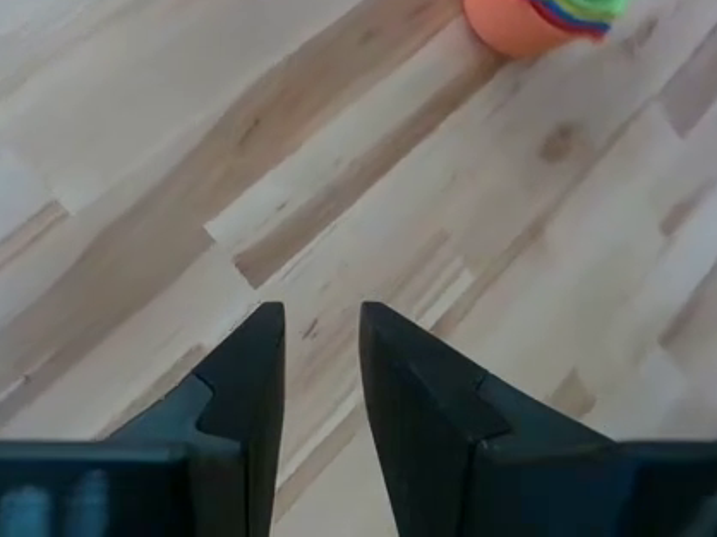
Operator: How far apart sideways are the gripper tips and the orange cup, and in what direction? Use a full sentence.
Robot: The arm's lateral step to align the jaws with the orange cup is 124 mm to the right.
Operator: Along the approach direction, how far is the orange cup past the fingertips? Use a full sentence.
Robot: The fingertips would draw level with the orange cup after a forward move of 250 mm.
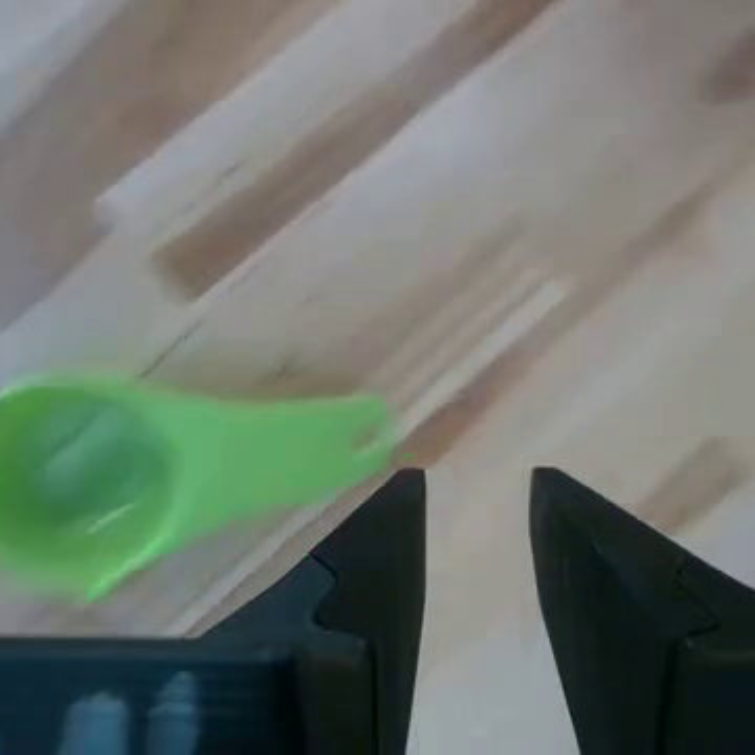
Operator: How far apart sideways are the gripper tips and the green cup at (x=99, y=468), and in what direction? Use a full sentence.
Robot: The arm's lateral step to align the jaws with the green cup is 121 mm to the left.
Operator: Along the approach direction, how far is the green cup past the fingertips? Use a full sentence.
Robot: The fingertips would draw level with the green cup after a forward move of 109 mm.
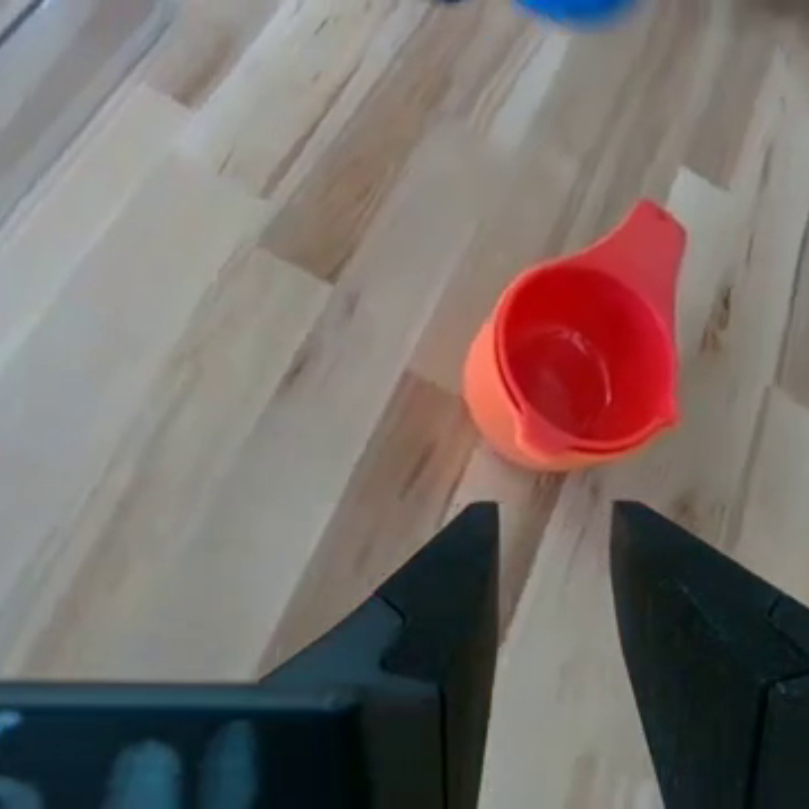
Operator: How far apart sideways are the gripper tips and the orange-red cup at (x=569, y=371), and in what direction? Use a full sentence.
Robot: The arm's lateral step to align the jaws with the orange-red cup at (x=569, y=371) is 23 mm to the right.
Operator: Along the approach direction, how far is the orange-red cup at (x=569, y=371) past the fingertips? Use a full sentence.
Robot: The fingertips would draw level with the orange-red cup at (x=569, y=371) after a forward move of 230 mm.
